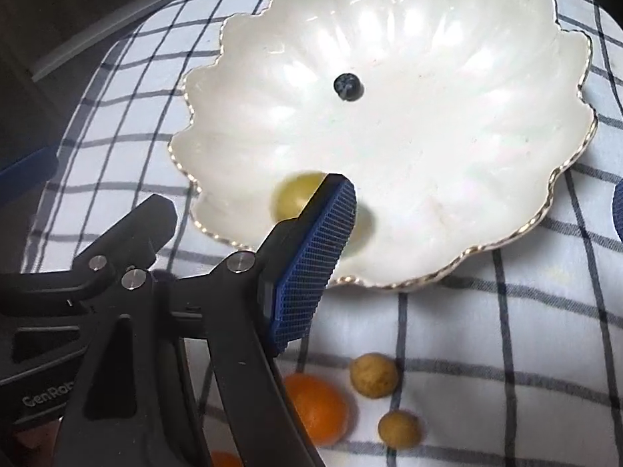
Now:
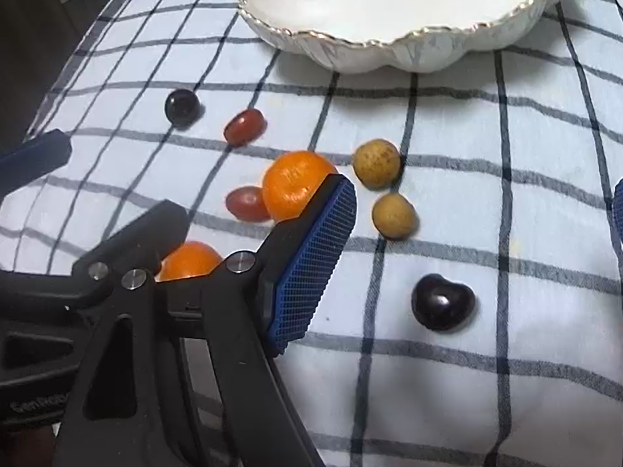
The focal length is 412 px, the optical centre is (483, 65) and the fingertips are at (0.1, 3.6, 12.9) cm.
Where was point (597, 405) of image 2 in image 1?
out of view
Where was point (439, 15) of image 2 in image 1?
[422, 166]
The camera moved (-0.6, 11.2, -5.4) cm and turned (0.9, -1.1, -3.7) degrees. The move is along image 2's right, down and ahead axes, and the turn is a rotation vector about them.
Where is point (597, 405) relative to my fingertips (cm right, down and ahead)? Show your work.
In image 1: out of view, so can't triangulate
Depth ≈ 12.5 cm
Right of the camera ≈ 4.9 cm
Down from the camera ≈ 14.5 cm
Offset = (right, down, depth) − fingertips = (4.9, 14.5, 12.5) − (0.1, 3.6, 12.9) = (4.8, 10.9, -0.4) cm
Between the fingers? no
